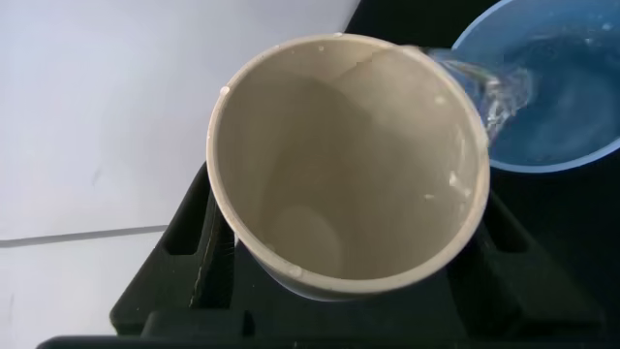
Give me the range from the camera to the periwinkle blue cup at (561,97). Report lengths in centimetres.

18.1 centimetres.

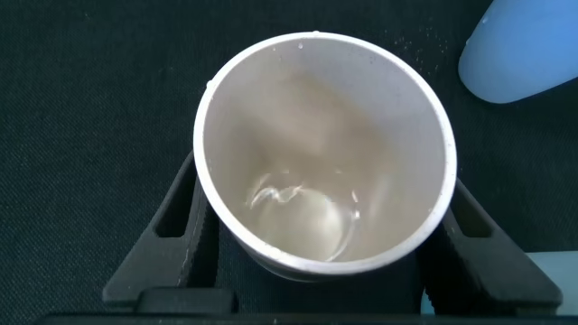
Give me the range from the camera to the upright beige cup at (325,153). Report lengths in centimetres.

14.0 centimetres.

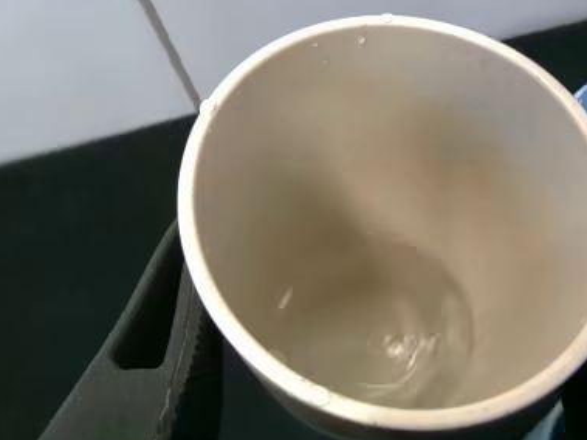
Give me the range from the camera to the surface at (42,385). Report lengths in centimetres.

36.6 centimetres.

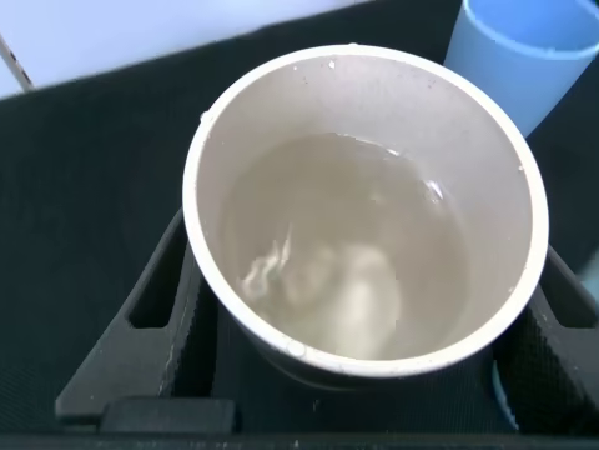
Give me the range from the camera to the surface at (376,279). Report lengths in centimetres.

13.5 centimetres.

